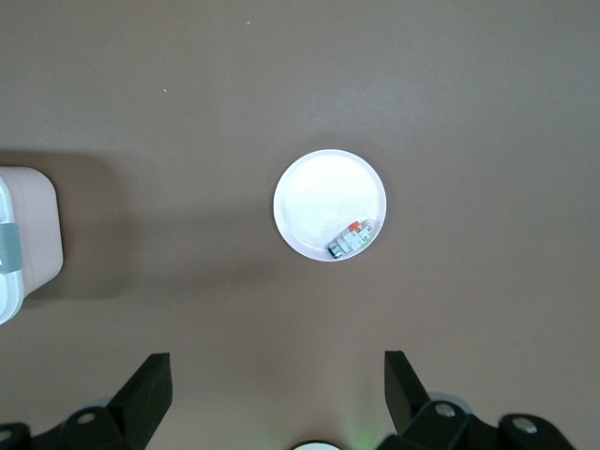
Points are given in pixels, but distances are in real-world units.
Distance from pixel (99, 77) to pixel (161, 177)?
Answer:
Roughly 0.180 meters.
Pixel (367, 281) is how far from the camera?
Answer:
Roughly 0.636 meters.
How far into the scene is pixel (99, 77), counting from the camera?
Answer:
Roughly 0.568 meters.
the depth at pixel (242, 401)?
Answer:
Roughly 0.685 meters.
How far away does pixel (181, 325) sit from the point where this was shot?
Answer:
Roughly 0.654 meters.
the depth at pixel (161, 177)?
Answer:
Roughly 0.601 meters.
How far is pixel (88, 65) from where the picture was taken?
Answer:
Roughly 0.565 meters.
